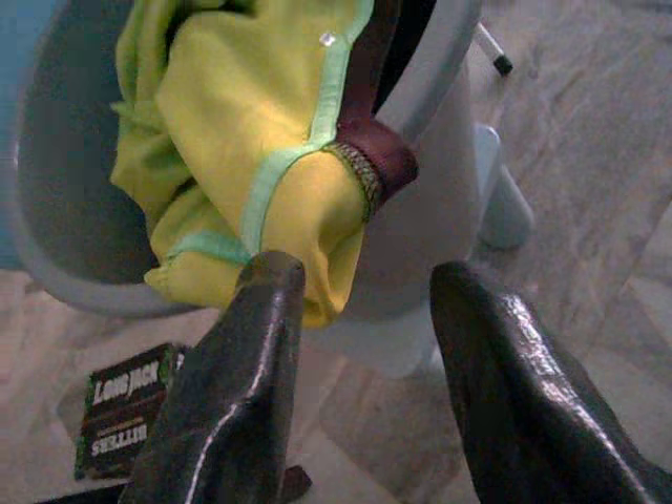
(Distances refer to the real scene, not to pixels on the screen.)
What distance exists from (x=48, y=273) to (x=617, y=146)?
0.79m

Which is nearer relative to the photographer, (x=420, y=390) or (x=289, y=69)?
(x=289, y=69)

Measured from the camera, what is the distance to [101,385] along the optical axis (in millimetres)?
839

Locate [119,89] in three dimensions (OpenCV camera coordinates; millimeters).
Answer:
(-186, -139, 356)

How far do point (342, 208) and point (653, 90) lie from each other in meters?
0.79

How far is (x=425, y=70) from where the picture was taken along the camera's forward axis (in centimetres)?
14.5

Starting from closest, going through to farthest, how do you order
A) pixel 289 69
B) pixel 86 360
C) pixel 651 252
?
pixel 289 69 → pixel 651 252 → pixel 86 360

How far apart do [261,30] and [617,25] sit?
2.689ft

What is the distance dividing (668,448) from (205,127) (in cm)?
69.7

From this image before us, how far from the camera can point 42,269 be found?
0.812 feet

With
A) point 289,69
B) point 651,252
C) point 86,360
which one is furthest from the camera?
point 86,360

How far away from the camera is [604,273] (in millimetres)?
641

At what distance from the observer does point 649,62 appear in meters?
0.69

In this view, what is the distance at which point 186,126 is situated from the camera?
0.20 metres

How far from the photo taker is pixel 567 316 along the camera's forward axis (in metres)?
0.65

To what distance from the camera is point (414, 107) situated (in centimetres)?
14.6

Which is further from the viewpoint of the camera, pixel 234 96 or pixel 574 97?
pixel 574 97

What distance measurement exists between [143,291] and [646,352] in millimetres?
677

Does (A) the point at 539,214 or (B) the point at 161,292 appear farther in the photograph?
(A) the point at 539,214

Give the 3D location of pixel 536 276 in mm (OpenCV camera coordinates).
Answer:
(323, 39, 679)

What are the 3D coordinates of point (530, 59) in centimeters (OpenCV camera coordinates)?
(36.6, -36.7, 78.8)

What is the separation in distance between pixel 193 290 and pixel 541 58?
84.4 centimetres

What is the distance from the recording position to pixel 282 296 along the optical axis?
7.6 centimetres
